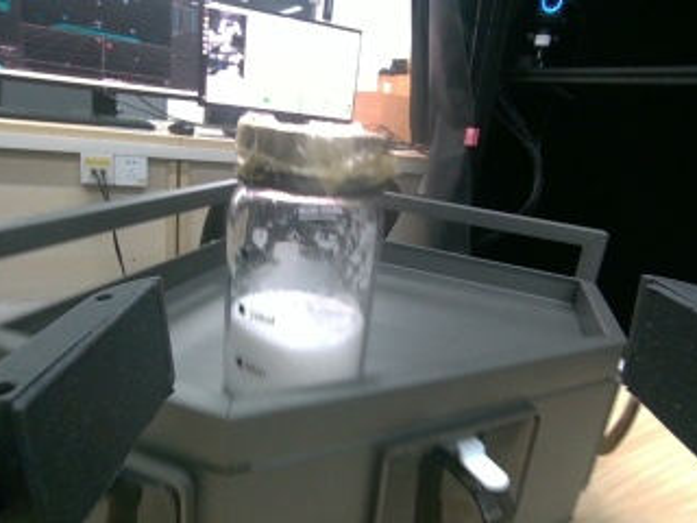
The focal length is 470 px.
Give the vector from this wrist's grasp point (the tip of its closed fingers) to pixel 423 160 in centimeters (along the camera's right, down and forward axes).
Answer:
(27.2, -38.9, 167.1)

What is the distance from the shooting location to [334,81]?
1854 millimetres

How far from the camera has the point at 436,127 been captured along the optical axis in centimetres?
158.6

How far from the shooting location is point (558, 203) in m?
1.442

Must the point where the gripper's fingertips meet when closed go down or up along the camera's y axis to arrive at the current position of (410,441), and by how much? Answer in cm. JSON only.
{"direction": "down", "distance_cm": 6.5}

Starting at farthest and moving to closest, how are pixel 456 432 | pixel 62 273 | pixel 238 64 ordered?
pixel 238 64
pixel 62 273
pixel 456 432

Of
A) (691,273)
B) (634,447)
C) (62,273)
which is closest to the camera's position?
(634,447)

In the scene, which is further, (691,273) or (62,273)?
(62,273)

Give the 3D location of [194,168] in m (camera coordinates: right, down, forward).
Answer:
(-0.477, -0.287, 1.470)

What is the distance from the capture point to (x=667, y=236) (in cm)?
113.0

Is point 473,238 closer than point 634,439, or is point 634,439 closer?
point 634,439

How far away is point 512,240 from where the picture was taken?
1.581 meters

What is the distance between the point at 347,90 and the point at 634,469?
176.8cm

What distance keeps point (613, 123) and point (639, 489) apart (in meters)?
1.194

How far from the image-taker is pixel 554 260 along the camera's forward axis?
148.7 cm

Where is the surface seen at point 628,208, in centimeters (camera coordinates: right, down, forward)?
(73.0, -13.9, 122.6)

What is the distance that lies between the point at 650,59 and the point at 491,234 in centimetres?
64.7

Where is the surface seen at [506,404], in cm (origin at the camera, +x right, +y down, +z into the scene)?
(7.1, 6.4, 21.1)

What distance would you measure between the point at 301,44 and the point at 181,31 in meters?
0.424

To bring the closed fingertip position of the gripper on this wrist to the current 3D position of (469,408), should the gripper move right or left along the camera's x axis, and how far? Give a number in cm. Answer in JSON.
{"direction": "right", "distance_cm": 4.2}

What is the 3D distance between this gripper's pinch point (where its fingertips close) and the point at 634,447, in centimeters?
36.1

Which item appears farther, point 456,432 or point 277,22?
point 277,22

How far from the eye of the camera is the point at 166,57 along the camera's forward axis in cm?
160.7

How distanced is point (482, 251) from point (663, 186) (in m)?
0.567

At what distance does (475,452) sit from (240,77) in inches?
69.30

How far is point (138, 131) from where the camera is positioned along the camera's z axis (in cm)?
145.3

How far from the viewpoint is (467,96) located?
4.834 ft
